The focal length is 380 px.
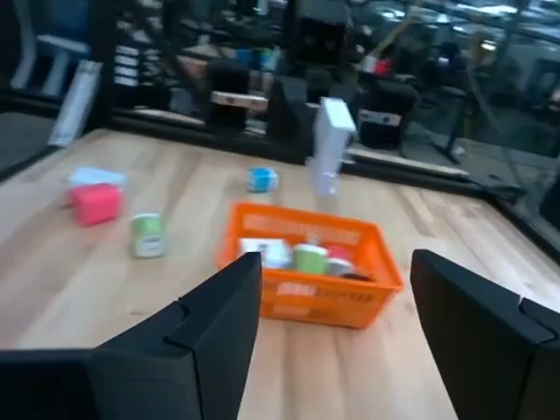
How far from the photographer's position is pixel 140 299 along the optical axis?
0.324 meters

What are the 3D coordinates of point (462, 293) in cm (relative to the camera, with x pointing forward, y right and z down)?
(7.5, 3.7, 1.7)

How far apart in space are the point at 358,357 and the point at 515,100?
483.7 cm

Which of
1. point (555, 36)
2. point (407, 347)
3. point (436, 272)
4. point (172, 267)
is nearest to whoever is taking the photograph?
point (436, 272)

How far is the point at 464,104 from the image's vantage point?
12.849ft

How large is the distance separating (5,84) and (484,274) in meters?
0.816

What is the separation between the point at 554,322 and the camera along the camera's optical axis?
61 millimetres

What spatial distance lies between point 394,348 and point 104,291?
0.249 metres

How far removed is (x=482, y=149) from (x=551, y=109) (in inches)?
35.29

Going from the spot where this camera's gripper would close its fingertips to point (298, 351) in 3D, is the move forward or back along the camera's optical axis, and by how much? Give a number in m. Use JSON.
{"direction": "forward", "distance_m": 0.194}

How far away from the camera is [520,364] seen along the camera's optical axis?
0.058 m

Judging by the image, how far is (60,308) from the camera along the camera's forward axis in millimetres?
301

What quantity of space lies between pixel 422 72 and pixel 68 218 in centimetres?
414.3

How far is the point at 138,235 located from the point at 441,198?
1.759ft

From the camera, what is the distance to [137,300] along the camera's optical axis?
1.061ft

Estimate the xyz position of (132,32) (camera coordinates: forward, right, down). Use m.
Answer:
(0.617, -0.233, -0.282)

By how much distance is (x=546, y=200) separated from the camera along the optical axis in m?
3.028

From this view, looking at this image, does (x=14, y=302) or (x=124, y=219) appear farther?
(x=124, y=219)

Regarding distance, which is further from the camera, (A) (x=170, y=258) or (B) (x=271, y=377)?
(A) (x=170, y=258)

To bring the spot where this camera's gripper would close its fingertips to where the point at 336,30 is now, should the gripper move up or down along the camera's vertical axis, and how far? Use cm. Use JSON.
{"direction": "up", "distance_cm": 17.0}

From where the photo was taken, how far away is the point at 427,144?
13.066 ft

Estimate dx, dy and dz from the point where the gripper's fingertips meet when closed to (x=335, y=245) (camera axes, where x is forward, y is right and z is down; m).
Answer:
(0.293, 0.040, 0.020)

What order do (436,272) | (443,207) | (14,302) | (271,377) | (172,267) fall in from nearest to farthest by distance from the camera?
(436,272)
(271,377)
(14,302)
(172,267)
(443,207)

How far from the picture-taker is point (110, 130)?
672mm

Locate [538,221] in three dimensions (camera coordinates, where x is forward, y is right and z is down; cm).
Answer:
(296.0, 212.8, 9.2)

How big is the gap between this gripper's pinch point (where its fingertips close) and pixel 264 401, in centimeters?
19.0

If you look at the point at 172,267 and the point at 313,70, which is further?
the point at 172,267
